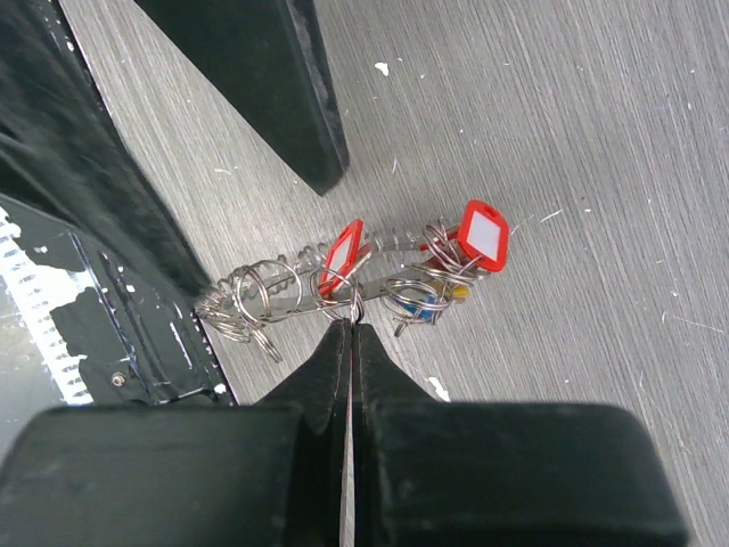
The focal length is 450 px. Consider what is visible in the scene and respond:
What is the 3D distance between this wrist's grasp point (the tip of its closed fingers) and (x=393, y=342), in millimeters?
187

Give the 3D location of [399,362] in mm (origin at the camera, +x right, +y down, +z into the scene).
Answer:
(30, 63, 334)

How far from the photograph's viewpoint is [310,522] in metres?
0.058

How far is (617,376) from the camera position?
1.070ft

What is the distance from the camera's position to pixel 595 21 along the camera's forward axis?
288 millimetres

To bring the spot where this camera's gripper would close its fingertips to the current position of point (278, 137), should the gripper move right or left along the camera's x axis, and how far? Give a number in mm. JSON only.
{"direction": "left", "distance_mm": 17}

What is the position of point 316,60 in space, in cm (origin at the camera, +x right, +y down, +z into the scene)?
(-0.9, -4.6, 9.3)

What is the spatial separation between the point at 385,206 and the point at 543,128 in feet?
0.390

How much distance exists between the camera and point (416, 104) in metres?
0.303

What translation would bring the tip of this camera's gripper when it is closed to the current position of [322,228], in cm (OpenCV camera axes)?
(-2.3, -5.4, 17.1)

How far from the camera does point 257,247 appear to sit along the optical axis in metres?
0.325

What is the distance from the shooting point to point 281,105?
0.101 metres

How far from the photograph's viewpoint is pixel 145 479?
31 millimetres

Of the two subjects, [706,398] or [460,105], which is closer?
[460,105]

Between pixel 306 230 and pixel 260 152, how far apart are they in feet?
0.209

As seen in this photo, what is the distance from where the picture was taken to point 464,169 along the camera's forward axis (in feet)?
1.011

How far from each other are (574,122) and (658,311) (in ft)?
0.483

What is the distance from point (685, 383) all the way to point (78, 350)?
0.458 m

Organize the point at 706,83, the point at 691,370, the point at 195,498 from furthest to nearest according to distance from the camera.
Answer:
the point at 691,370 > the point at 706,83 > the point at 195,498

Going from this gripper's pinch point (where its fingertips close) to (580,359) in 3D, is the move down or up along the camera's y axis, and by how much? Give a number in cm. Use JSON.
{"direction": "down", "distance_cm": 4.1}

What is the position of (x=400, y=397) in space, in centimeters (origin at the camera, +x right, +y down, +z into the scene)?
(0.8, 2.2, 8.4)

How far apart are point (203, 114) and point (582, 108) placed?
10.21 inches

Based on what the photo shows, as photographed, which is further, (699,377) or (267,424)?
(699,377)

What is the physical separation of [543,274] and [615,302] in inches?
2.20

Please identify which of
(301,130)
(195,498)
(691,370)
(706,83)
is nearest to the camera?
(195,498)

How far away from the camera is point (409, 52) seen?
298 millimetres

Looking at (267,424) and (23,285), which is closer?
(267,424)
